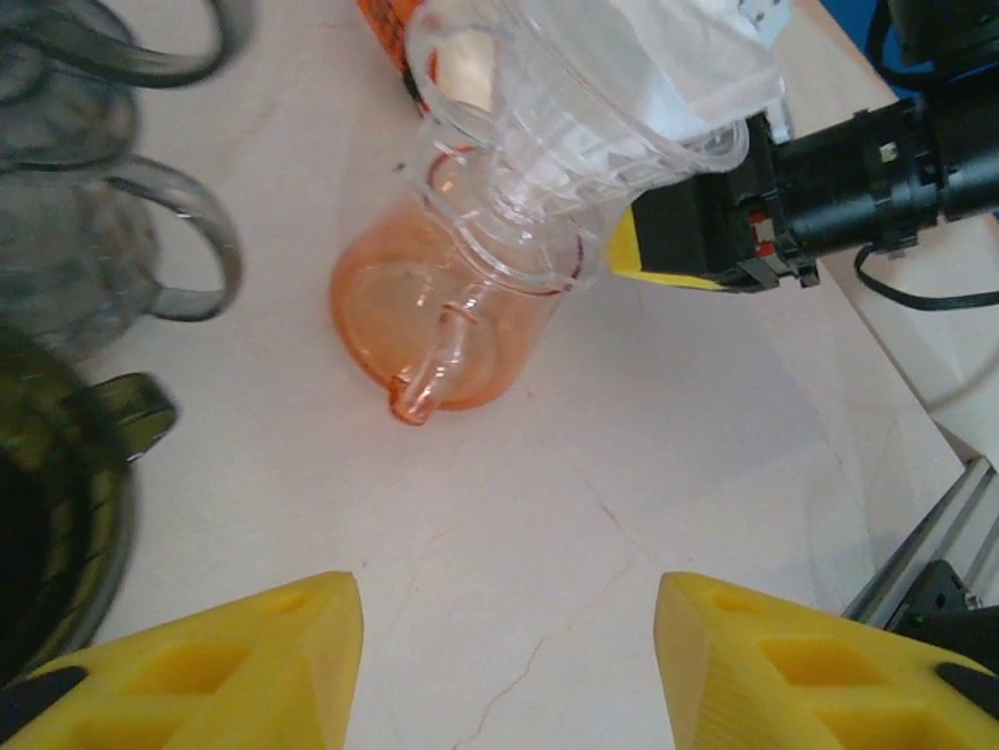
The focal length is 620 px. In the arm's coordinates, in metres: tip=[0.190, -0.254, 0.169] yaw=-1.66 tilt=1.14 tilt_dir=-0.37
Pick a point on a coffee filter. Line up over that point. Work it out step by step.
Coffee filter: pixel (687, 64)
Spot straight below the gripper: (272, 710)
Error right in the picture ≈ 0.041 m
Error up in the picture ≈ 0.145 m
Picture right, in the arm's axes = (cos(yaw), sin(yaw)) = (cos(-1.66), sin(-1.66)) = (-0.089, -0.996)
Picture up, in the arm's axes = (-sin(yaw), cos(yaw)) = (0.996, -0.089)
Move = error right × picture right + error up × picture up = 0.041 × (-0.089, -0.996) + 0.145 × (0.996, -0.089) = (0.141, -0.054) m
Goal = tip + move = (0.190, -0.254) + (0.141, -0.054) = (0.331, -0.308) m
Length of the move = √(0.141² + (-0.054)²) = 0.151 m
Already lined up (within 0.02 m)? 0.151 ≥ 0.02, so no
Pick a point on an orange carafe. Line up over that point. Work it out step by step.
Orange carafe: pixel (455, 305)
Spot straight below the gripper: (272, 710)
Error right in the picture ≈ 0.025 m
Error up in the picture ≈ 0.135 m
Picture right, in the arm's axes = (cos(yaw), sin(yaw)) = (cos(-1.66), sin(-1.66)) = (-0.089, -0.996)
Picture up, in the arm's axes = (-sin(yaw), cos(yaw)) = (0.996, -0.089)
Move = error right × picture right + error up × picture up = 0.025 × (-0.089, -0.996) + 0.135 × (0.996, -0.089) = (0.132, -0.037) m
Goal = tip + move = (0.190, -0.254) + (0.132, -0.037) = (0.322, -0.291) m
Length of the move = √(0.132² + (-0.037)²) = 0.137 m
Already lined up (within 0.02 m)? 0.137 ≥ 0.02, so no
